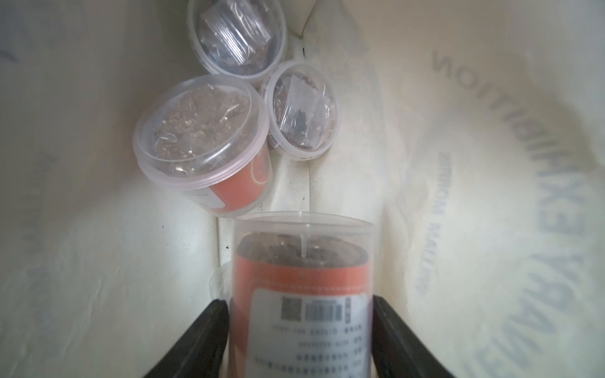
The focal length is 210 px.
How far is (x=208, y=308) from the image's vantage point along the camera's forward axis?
85mm

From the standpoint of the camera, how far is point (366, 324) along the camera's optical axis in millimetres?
75

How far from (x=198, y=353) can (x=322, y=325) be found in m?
0.040

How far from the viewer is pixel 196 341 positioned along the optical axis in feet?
0.225

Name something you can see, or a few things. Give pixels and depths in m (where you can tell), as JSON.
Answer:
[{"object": "orange-labelled seed jar", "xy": [301, 278], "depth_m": 0.067}, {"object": "bag", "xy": [425, 163]}]

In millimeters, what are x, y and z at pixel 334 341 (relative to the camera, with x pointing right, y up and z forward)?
(12, -45, 66)

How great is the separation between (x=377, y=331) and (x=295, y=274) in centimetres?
4.5

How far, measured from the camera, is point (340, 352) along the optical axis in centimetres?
6.6

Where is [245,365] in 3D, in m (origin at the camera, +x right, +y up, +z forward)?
(-0.016, -0.053, 0.068)

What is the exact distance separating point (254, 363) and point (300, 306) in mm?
22

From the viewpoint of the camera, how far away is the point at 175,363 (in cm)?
6.1

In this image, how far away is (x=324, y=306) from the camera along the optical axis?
0.067 metres

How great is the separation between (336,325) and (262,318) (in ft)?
0.078

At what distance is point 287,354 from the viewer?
0.207ft

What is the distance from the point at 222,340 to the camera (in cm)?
8.8
